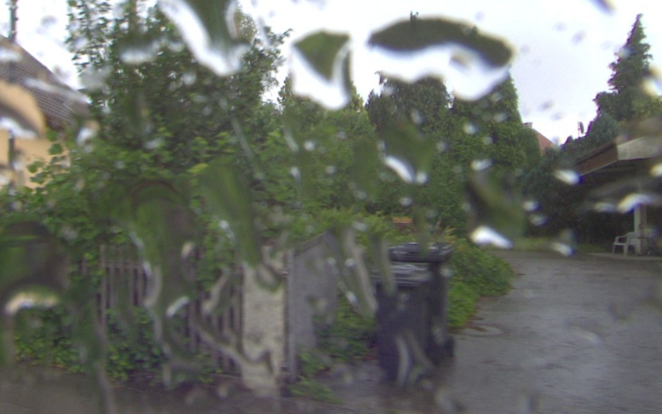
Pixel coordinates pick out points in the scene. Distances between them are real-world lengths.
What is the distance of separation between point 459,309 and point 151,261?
13.4 ft

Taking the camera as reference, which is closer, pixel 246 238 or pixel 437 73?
pixel 246 238

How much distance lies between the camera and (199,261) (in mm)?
5094

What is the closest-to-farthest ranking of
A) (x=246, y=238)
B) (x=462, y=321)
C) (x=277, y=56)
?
(x=246, y=238), (x=277, y=56), (x=462, y=321)

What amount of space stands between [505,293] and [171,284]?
651 centimetres

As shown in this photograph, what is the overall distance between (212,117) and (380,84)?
35.5m

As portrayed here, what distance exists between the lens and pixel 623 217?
1256 inches

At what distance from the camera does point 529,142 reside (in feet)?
116

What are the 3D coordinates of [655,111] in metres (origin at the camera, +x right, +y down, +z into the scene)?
(15.32, -4.37, 32.35)

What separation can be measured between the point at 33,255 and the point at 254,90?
255 centimetres

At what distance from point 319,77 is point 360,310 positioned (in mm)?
25025

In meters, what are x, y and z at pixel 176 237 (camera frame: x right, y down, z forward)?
(-1.28, 0.24, 5.00)

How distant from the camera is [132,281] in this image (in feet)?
17.3

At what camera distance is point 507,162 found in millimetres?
40328

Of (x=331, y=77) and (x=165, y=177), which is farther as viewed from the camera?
(x=331, y=77)

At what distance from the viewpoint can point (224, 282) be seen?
4.95 metres

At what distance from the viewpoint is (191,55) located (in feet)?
18.5

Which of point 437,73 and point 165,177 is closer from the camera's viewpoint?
point 165,177

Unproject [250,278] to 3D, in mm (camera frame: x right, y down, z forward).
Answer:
(-640, 539, 4862)

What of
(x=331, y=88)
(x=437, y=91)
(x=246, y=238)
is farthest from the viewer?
(x=437, y=91)

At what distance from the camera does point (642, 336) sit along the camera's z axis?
6.81 metres

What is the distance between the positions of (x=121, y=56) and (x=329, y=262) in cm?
272

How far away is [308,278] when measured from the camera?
210 inches
